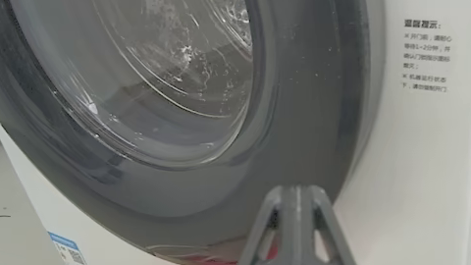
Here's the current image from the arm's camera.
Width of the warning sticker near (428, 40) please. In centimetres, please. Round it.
About 3 centimetres across.
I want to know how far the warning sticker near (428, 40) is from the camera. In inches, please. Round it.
Roughly 13 inches from the viewpoint.
